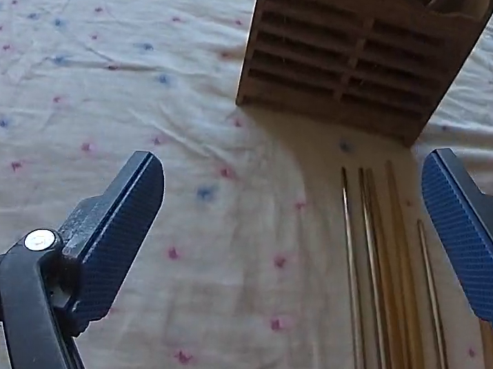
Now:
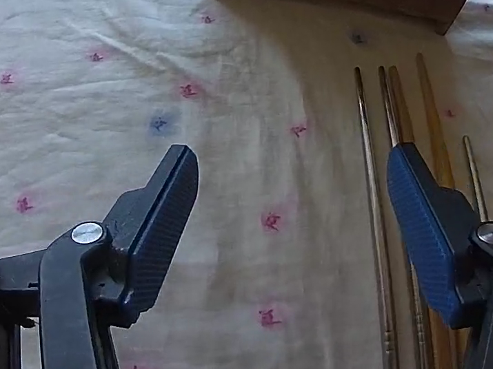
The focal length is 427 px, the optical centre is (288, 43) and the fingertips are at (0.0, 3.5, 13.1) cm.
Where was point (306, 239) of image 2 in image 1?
[303, 276]
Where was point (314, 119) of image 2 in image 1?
[311, 199]
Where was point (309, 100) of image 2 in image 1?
[308, 187]
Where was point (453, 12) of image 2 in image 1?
[416, 131]
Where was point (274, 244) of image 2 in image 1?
[281, 277]
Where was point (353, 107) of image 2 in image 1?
[339, 194]
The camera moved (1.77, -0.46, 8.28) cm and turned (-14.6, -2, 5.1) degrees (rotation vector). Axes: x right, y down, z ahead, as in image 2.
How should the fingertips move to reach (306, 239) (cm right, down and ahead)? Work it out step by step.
Match in image 1: (303, 276)
Lens distortion: too large to triangulate
Depth by eye ≈ 14.6 cm
Right of the camera ≈ 0.7 cm
Down from the camera ≈ 7.2 cm
Offset = (right, down, depth) − fingertips = (0.7, 7.2, 14.6) − (0.0, 3.5, 13.1) = (0.7, 3.7, 1.5) cm
Between the fingers? no
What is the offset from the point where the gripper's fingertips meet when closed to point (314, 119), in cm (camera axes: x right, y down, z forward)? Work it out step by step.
Match in image 1: (311, 199)
Lens distortion: too large to triangulate
Depth by eye ≈ 18.2 cm
Right of the camera = (x − centre x) × depth ÷ focal length = (314 − 288) × 18.2 ÷ 427 = 1.1 cm
Down from the camera = (y − centre y) × depth ÷ focal length = (119 − 43) × 18.2 ÷ 427 = 3.2 cm
Offset = (right, down, depth) − fingertips = (1.1, 3.2, 18.2) − (0.0, 3.5, 13.1) = (1.1, -0.3, 5.1) cm
Between the fingers? no
